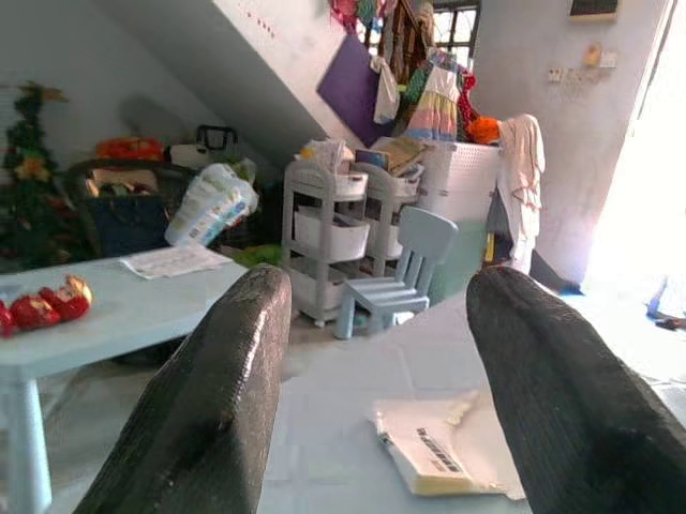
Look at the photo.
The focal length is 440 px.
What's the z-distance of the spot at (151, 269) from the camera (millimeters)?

1409 mm

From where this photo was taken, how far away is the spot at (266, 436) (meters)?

0.074 m

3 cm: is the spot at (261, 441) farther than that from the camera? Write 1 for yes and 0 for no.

1

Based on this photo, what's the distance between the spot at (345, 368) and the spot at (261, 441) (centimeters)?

41.2 cm

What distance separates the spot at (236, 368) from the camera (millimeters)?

64 mm

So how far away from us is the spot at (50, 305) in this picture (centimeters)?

98.9 cm

